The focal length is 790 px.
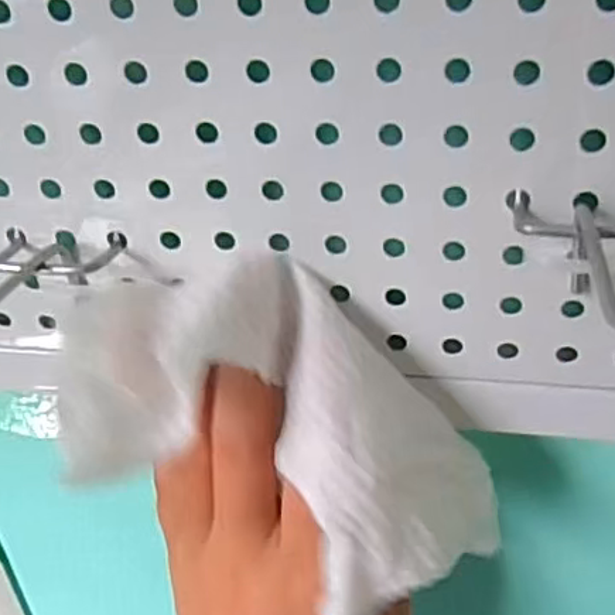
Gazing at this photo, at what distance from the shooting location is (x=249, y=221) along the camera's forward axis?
21.8 cm

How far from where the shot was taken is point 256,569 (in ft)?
0.777

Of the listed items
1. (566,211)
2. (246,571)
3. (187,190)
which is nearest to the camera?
(566,211)

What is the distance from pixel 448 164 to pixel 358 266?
0.130ft

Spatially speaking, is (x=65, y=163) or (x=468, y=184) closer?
(x=468, y=184)

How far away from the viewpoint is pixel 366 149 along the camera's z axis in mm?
198

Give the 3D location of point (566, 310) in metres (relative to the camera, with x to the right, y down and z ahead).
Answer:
(0.069, 0.001, 0.210)

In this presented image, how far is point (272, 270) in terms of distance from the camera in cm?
21.8

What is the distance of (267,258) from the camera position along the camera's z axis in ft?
0.713

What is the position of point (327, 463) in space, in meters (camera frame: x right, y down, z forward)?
(0.005, 0.040, 0.204)

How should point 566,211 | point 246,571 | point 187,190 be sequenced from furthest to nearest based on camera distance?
1. point 246,571
2. point 187,190
3. point 566,211

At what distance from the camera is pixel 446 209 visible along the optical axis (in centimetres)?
20.2

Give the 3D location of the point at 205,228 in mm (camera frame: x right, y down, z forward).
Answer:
(-28, -22, 222)

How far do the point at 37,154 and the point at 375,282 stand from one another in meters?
0.099

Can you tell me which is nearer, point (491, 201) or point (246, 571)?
point (491, 201)

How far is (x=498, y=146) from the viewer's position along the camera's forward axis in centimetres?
18.9

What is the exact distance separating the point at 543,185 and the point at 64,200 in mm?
130

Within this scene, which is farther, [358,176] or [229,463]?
[229,463]

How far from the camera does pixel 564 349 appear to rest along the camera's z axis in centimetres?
21.9

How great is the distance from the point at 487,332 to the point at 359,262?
41 millimetres

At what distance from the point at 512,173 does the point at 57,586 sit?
1.149 feet

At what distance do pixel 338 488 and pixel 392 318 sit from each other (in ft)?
0.169

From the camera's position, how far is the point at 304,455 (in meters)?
0.210
